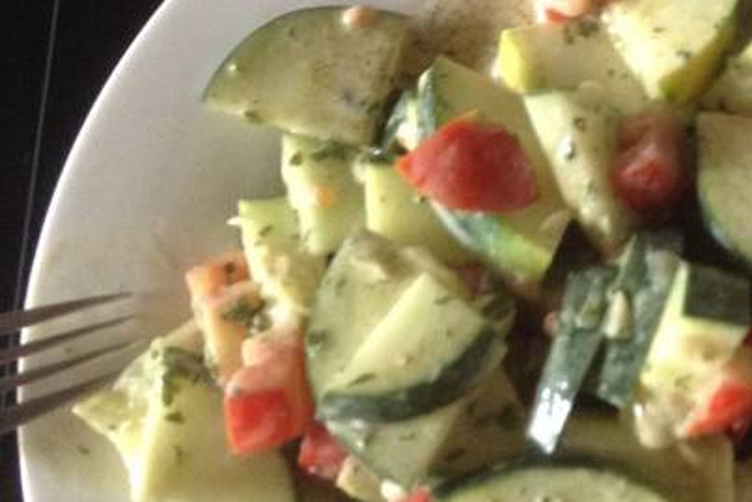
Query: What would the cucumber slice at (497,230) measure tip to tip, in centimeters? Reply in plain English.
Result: Physically, the cucumber slice at (497,230) is about 4.7 centimeters in length.
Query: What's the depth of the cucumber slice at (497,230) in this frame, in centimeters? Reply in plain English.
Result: Looking through the camera, the cucumber slice at (497,230) is about 45.8 centimeters away.
